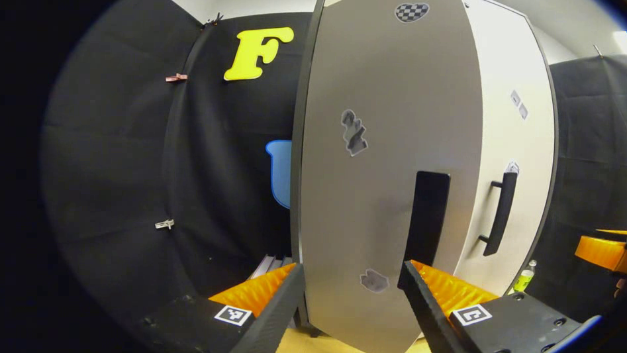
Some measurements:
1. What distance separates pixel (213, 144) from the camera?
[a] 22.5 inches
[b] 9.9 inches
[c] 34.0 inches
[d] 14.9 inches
[c] 34.0 inches
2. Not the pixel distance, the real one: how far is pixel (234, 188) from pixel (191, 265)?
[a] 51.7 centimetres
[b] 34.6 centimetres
[a] 51.7 centimetres
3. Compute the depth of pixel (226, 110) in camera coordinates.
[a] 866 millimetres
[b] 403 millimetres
[a] 866 millimetres
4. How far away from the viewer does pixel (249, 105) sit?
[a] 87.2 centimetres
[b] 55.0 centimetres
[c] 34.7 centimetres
[a] 87.2 centimetres
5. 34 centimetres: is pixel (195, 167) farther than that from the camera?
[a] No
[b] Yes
[b] Yes
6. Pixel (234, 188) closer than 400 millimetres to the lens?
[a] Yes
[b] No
[b] No
